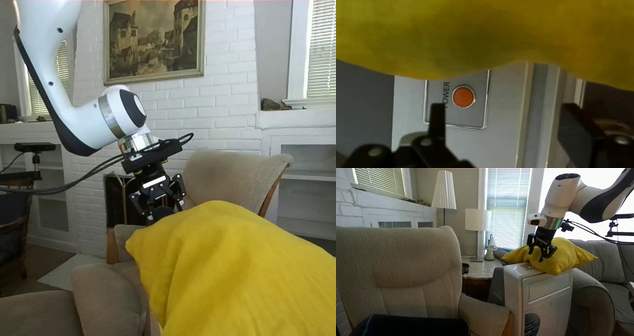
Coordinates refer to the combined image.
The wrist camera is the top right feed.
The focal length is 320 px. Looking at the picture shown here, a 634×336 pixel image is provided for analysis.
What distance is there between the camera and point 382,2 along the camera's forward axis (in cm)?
13.2

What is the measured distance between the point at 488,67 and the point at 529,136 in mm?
102

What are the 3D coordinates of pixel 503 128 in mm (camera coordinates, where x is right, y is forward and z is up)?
(13, 248, -34)

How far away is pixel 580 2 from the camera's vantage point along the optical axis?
0.428 ft

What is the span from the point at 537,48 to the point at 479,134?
118mm

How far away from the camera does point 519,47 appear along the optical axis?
0.148 meters

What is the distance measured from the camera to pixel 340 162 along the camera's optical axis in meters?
1.285

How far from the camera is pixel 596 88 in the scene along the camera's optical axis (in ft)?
3.450

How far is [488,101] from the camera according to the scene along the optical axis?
9.66 inches

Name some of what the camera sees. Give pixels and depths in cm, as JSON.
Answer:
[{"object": "orange button", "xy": [463, 97], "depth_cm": 24.4}]

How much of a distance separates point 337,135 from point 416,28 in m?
0.239

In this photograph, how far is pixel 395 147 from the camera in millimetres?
255

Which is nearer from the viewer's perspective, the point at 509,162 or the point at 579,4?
the point at 579,4

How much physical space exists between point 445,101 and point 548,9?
0.441ft

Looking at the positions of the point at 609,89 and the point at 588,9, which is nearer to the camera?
the point at 588,9

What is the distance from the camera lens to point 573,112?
0.517ft

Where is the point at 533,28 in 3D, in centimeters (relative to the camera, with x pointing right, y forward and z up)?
(1.9, 13.5, 2.3)

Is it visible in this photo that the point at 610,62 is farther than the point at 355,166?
Yes
